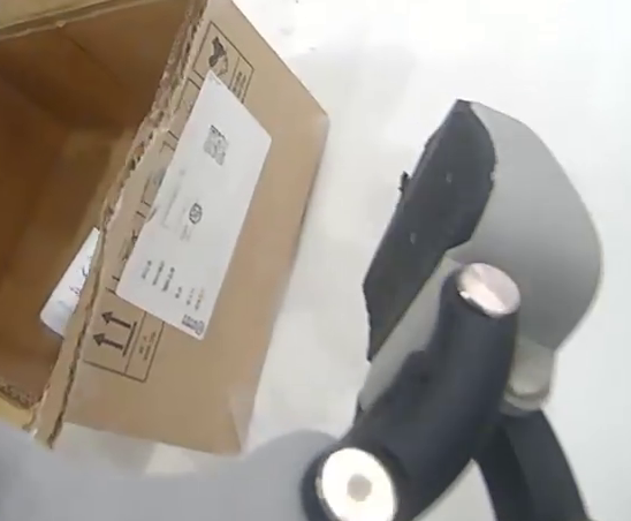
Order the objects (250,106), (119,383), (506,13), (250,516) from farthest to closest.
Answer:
(506,13), (250,106), (119,383), (250,516)

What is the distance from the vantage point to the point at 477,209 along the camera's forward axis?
9.2 cm

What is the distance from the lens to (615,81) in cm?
32.3

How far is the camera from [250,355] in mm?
344

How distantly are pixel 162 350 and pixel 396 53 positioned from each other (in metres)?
0.252

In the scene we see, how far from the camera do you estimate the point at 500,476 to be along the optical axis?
0.096m

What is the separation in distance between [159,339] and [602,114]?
258 millimetres

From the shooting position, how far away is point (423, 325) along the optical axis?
0.085 metres

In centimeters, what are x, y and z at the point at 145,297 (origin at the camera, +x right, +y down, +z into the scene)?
(-8.1, 2.0, 26.2)

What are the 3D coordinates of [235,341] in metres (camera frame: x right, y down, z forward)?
(-0.048, 0.047, 0.330)

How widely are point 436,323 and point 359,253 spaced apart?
0.273 metres

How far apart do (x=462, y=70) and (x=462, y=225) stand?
0.300m

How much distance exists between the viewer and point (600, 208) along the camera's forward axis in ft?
1.021

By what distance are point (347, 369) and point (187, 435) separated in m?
0.093

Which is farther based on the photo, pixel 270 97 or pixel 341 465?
pixel 270 97

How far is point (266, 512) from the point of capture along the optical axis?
0.064 meters

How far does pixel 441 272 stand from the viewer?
8.9cm

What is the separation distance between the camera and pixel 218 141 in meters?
0.289

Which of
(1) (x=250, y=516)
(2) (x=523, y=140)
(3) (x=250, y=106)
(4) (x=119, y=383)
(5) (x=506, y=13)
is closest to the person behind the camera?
(1) (x=250, y=516)

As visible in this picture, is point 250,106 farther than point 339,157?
No

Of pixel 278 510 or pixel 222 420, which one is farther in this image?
pixel 222 420

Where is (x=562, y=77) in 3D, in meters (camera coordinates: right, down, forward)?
(0.137, -0.101, 0.336)
